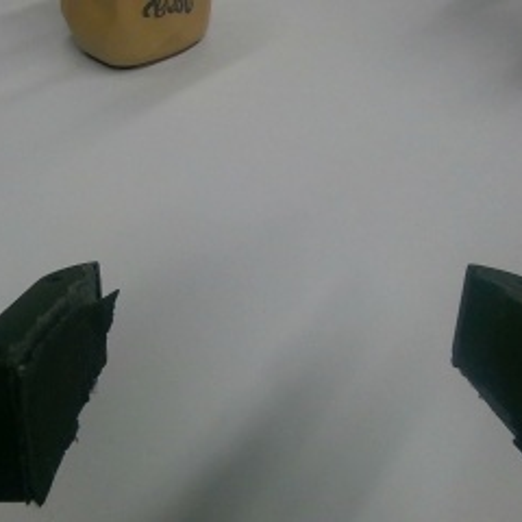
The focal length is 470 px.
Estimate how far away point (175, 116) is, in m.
0.25
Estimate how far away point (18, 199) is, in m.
0.21
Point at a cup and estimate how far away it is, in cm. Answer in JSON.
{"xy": [135, 27], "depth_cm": 24.8}
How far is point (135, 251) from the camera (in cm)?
19.8
